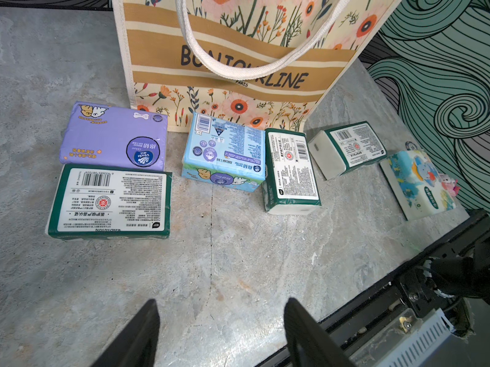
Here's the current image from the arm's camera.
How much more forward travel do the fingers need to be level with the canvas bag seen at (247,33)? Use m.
0.25 meters in the pointing direction.
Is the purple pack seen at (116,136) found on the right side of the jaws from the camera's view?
No
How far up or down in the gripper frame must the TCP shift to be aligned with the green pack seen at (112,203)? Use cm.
The TCP, moving up or down in the gripper's frame to center on the green pack seen at (112,203), needs to go 5 centimeters down.
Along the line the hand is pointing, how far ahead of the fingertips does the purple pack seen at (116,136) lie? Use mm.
Around 233 millimeters to go.
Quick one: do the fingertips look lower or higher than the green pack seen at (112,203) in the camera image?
In the camera image, the fingertips appear lower than the green pack seen at (112,203).
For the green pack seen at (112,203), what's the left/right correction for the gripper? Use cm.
14 centimeters left, more or less.
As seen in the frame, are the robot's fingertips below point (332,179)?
Yes.
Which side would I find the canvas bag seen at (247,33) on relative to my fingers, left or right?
The answer is right.
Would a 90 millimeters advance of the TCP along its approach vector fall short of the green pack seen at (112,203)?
Yes
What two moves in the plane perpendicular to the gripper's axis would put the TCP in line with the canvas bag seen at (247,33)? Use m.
It's 0.03 meters right and 0.13 meters up in the gripper's frame.
